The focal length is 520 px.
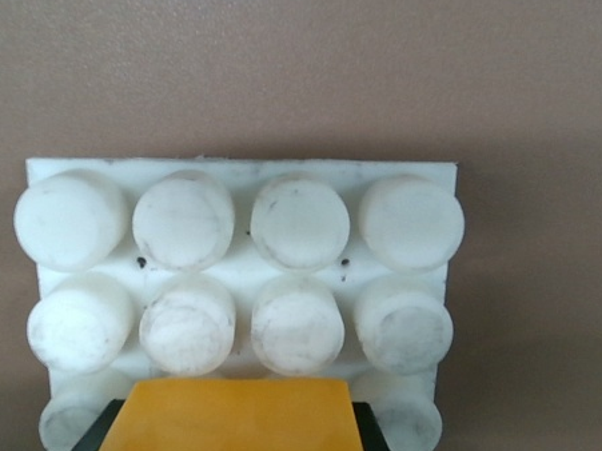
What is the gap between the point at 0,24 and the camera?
0.459ft

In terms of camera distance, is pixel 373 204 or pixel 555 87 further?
pixel 555 87

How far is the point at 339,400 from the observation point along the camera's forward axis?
130 mm

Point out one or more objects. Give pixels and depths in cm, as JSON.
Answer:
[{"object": "yellow block", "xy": [230, 450], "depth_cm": 11.0}]

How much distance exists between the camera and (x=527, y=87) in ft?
0.511

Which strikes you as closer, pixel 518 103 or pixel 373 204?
pixel 373 204

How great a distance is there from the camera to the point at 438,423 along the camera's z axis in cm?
15.0

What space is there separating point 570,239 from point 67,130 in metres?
0.160

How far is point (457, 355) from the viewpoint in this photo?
178 millimetres

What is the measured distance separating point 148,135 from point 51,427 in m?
0.087

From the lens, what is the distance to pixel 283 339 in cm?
13.7

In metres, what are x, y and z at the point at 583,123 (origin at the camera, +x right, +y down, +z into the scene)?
(0.085, -0.031, 0.160)

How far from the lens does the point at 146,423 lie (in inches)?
4.64

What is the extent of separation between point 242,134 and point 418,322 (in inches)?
2.88

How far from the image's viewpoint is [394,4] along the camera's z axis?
14.7 centimetres

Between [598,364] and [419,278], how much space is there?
0.274ft

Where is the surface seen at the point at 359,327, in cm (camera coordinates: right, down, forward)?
(1.6, 2.8, 14.4)
